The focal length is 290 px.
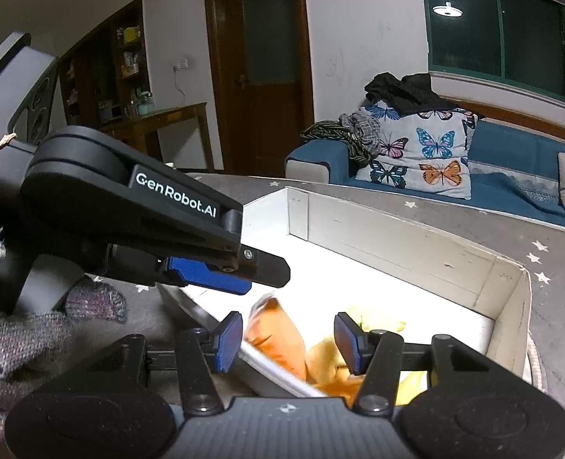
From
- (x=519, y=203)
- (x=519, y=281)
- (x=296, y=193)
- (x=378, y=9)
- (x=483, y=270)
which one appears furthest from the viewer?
(x=378, y=9)

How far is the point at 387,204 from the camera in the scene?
45.7 centimetres

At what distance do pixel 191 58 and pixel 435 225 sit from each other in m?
2.48

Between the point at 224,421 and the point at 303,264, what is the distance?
277mm

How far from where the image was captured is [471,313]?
230mm

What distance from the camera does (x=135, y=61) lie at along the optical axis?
2550 mm

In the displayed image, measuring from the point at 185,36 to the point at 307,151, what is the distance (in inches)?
70.59

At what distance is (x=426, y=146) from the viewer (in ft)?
4.31

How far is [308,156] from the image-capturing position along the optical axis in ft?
4.10

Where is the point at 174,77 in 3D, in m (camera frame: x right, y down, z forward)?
(-0.983, -1.405, 2.273)

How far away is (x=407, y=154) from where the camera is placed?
4.469ft

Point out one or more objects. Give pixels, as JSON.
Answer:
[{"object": "orange packet", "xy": [276, 341]}]

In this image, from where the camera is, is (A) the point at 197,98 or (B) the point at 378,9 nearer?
(B) the point at 378,9

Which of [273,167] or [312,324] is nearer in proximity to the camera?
[312,324]

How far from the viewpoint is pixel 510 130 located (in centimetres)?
124.7

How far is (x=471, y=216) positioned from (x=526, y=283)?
0.884ft

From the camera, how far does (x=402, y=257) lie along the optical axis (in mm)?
273

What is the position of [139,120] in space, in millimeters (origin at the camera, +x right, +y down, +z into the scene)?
(-988, -772, 1750)
